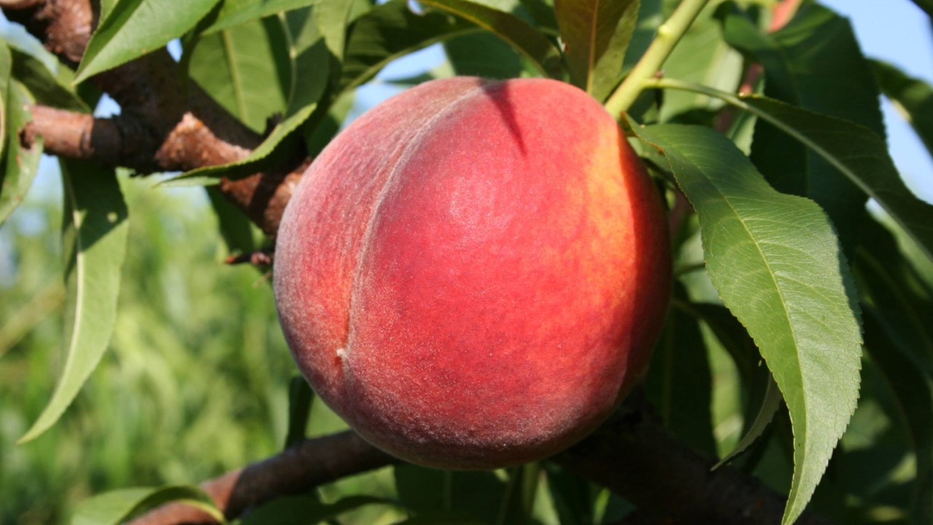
<question>Which is the closer of the two, the peach located at (473,271) or the green leaf located at (87,276)? Reply in plain English.</question>
<answer>The nearer one is the peach.</answer>
<question>Does the peach located at (473,271) measure less than 170mm from side to side?</question>
<answer>Yep.</answer>
